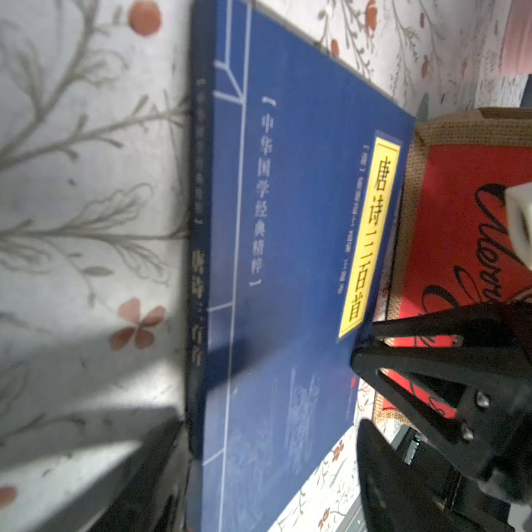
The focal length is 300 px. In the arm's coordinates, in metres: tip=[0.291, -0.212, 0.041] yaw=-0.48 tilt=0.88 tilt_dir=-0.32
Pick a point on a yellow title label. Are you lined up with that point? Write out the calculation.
Yellow title label: pixel (387, 150)
Where the gripper would land if lowered vertically: (242, 413)
Gap right in the image ≈ 0.097 m
Gap up in the image ≈ 0.080 m
Image right, in the arm's axes = (cos(yaw), sin(yaw)) = (cos(-0.48), sin(-0.48)) = (0.887, -0.462)
Image up, in the arm's axes = (-sin(yaw), cos(yaw)) = (0.462, 0.887)
Move = gap right × image right + gap up × image up = 0.097 × (0.887, -0.462) + 0.080 × (0.462, 0.887) = (0.123, 0.026) m
Goal = tip + move = (0.291, -0.212) + (0.123, 0.026) = (0.414, -0.186) m
Length of the move = √(0.123² + 0.026²) = 0.126 m
Lined up (within 0.02 m)? 0.126 ≥ 0.02, so no
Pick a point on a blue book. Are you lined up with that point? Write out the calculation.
Blue book: pixel (302, 139)
Where the gripper would land if lowered vertically: (242, 413)
Gap right in the image ≈ 0.027 m
Gap up in the image ≈ 0.083 m
Image right, in the arm's axes = (cos(yaw), sin(yaw)) = (cos(-0.48), sin(-0.48)) = (0.887, -0.462)
Image up, in the arm's axes = (-sin(yaw), cos(yaw)) = (0.462, 0.887)
Move = gap right × image right + gap up × image up = 0.027 × (0.887, -0.462) + 0.083 × (0.462, 0.887) = (0.062, 0.061) m
Goal = tip + move = (0.291, -0.212) + (0.062, 0.061) = (0.353, -0.151) m
Length of the move = √(0.062² + 0.061²) = 0.087 m
Lined up (within 0.02 m)? 0.087 ≥ 0.02, so no
